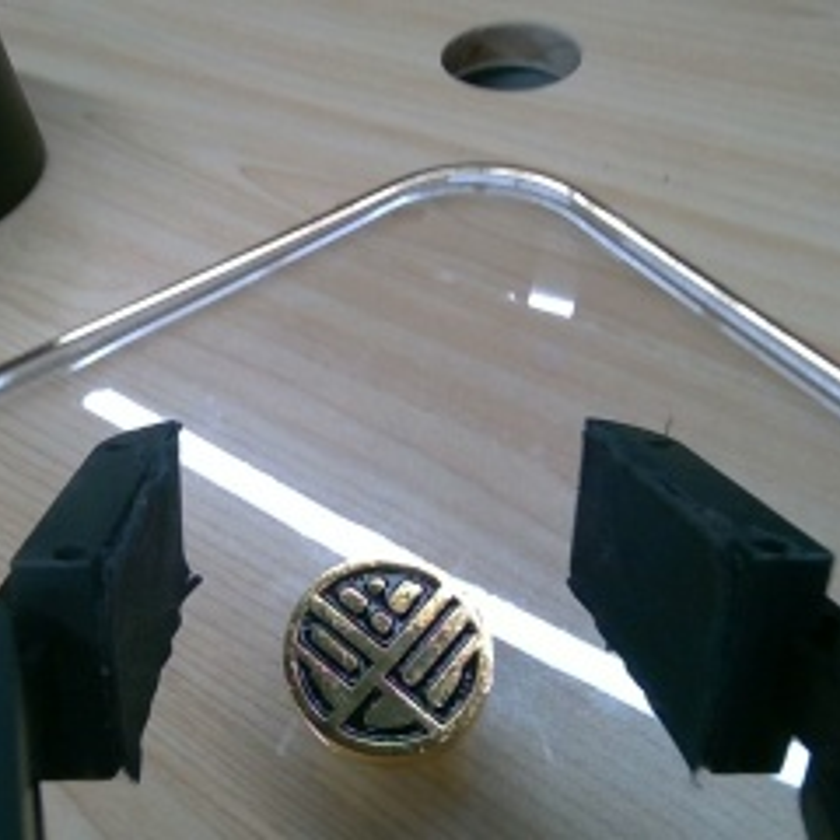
The gold round knob measures 3.2 cm across.
The camera sees the gold round knob at a depth of 11.6 cm.
